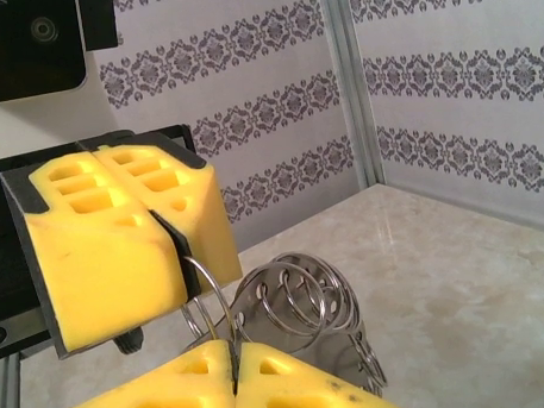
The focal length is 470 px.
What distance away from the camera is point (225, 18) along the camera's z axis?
0.775 m

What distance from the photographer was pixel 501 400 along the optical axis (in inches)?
17.38

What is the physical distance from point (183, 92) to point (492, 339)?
0.565 metres

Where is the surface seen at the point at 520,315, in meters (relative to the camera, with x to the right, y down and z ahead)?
(0.268, 0.121, 0.528)

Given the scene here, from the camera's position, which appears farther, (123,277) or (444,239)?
(444,239)

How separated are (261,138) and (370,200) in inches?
9.15

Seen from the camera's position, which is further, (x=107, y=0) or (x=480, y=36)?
(x=480, y=36)

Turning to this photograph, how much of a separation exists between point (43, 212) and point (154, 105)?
2.239 feet

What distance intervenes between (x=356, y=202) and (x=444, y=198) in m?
0.152

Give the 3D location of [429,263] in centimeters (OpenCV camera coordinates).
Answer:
(21.3, 8.1, 65.9)

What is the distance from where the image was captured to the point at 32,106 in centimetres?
15.5

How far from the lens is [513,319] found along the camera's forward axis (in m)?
0.527

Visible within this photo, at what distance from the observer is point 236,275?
121 millimetres

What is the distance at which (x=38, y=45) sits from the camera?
0.147 metres

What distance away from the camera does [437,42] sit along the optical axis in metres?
0.719

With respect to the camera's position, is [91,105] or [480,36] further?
[480,36]

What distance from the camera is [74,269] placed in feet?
0.329
